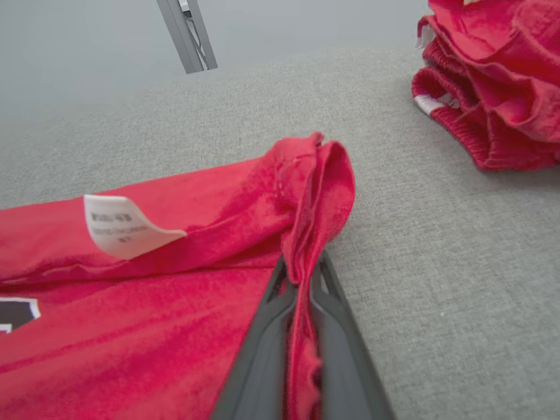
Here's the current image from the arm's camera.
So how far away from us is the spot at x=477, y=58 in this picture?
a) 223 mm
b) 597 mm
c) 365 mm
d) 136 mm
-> d
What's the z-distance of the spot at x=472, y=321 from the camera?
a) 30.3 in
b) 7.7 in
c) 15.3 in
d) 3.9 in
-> d
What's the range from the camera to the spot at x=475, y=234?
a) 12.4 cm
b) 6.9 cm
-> a
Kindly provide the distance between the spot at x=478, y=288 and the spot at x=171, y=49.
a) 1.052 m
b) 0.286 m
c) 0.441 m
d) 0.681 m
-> d
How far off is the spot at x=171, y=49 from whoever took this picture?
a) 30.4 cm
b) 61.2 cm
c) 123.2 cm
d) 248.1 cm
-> b
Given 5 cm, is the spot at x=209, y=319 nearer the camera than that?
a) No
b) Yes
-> a
